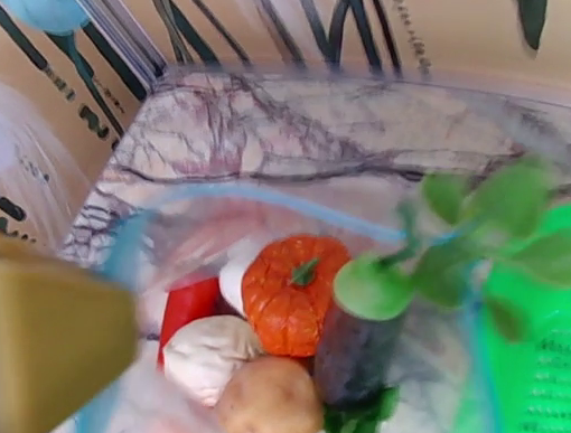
1. Please report the distance between the lens and the point at (x=143, y=225). I need it in cm.
47.7 cm
2. If I'm looking through this camera, how far away is the point at (x=296, y=9), in cm?
44.6 cm
3. For this image, determine the depth of the point at (x=142, y=275). I need it in cm.
45.0 cm
4. From where this photo was taken, how far away is the point at (x=212, y=204), in cm?
45.6 cm
5. how far apart the point at (x=274, y=267) and the point at (x=296, y=9)
I need it in cm.
28.1 cm
6. More than 40 cm between the camera and the point at (x=274, y=267)?
no
7. how far behind the point at (x=34, y=325), depth-wise, is the point at (x=445, y=126), in cm?
32.3 cm
